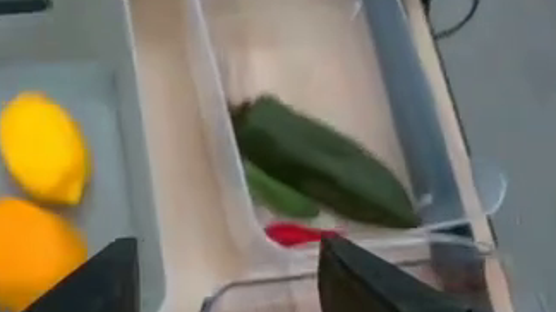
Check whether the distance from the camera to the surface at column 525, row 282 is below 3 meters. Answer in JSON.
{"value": true}
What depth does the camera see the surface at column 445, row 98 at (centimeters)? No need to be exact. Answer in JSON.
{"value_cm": 40}
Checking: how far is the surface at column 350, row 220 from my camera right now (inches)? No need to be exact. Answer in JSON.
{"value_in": 15}
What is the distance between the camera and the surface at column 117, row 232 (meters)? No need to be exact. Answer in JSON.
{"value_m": 0.32}
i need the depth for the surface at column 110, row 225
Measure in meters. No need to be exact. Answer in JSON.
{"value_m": 0.32}
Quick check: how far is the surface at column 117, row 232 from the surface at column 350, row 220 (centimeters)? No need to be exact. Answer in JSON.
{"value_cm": 15}
